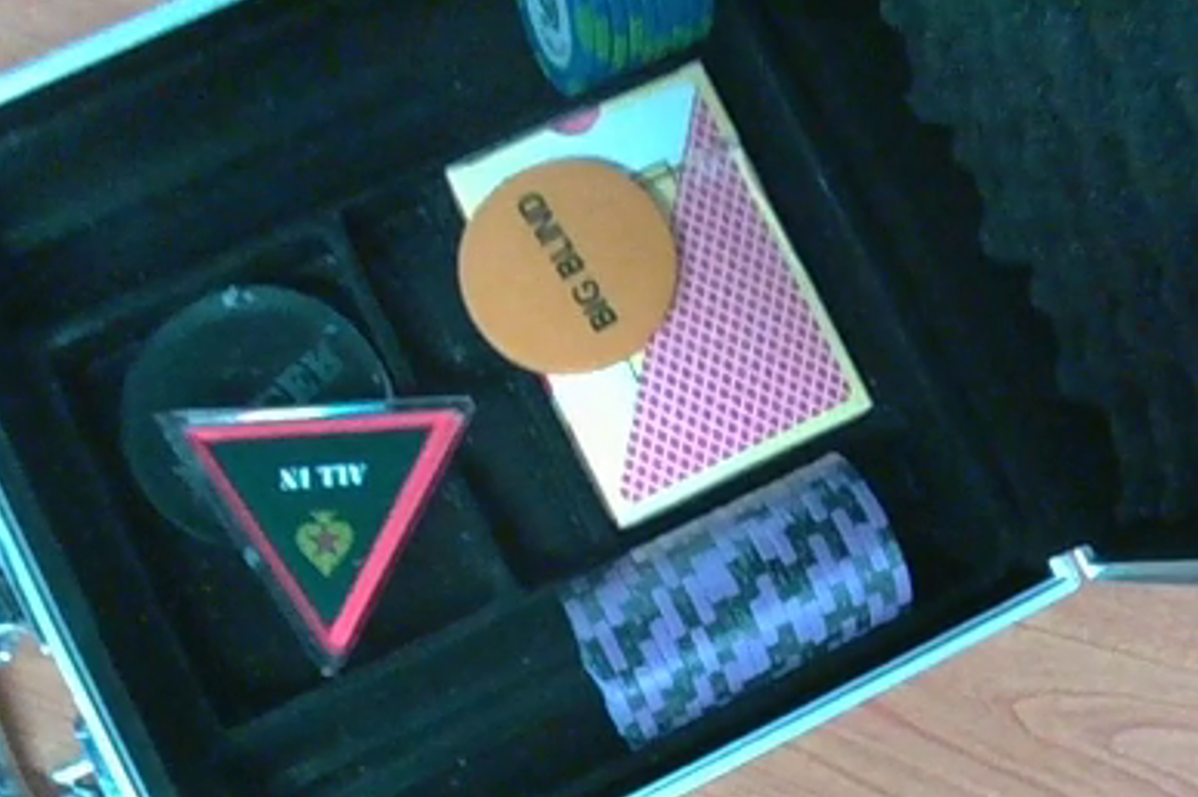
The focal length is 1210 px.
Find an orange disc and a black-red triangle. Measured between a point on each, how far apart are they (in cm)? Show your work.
Orange disc: pixel (572, 251), depth ≈ 27.0 cm
Black-red triangle: pixel (325, 489), depth ≈ 27.2 cm
Gap across the image ≈ 7.7 cm
Depth gap = 27.2 - 27.0 = 0.2 cm
Total distance = sqrt(gap across the image^2 + depth gap^2) = sqrt(7.7^2 + 0.2^2) = 7.7 cm
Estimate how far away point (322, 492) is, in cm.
27.2
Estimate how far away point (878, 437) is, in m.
0.28
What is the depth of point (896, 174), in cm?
26.4
